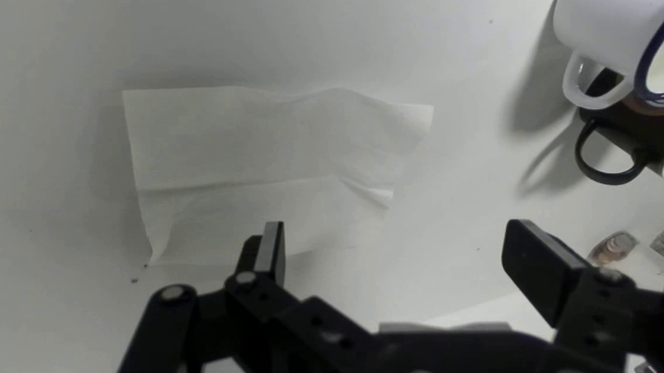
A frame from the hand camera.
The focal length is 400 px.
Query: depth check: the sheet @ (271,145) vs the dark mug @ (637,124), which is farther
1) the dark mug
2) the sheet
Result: 1)
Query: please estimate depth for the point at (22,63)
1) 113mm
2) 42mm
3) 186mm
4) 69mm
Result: 3)
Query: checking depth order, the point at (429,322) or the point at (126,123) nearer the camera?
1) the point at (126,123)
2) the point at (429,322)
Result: 1)
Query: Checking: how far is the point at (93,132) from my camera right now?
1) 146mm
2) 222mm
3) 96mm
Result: 2)
